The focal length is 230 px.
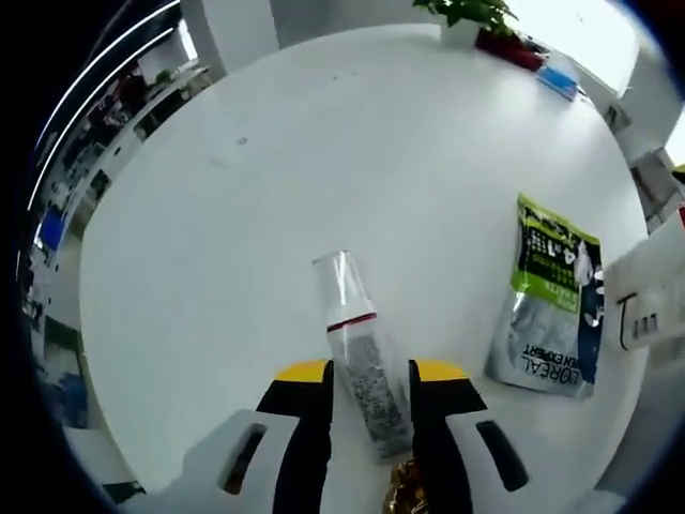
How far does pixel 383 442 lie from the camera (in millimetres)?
101

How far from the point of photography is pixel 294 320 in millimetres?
139

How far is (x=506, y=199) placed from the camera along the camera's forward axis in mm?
167

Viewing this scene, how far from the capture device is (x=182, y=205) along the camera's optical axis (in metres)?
0.195

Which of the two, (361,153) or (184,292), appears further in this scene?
(361,153)

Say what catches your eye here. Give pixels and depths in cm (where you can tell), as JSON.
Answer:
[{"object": "white round table", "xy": [321, 161], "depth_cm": 19.5}, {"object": "silver bottle", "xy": [367, 376]}, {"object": "gold sachet", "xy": [407, 492]}]

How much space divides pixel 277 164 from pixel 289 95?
7.28 inches

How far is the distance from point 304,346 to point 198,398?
0.105 m

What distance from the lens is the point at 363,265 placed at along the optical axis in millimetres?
151

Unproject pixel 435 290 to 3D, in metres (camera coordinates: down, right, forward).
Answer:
(0.017, 0.046, 0.141)

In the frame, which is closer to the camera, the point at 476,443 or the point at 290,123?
the point at 476,443

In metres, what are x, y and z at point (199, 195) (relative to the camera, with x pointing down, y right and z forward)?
(-0.077, -0.185, 0.197)

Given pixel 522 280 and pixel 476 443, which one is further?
pixel 522 280

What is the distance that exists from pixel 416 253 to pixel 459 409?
107 mm

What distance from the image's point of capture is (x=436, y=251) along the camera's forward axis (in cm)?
15.2

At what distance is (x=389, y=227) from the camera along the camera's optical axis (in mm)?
161

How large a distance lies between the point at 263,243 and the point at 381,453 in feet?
0.553

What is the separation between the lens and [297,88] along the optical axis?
28.5 centimetres
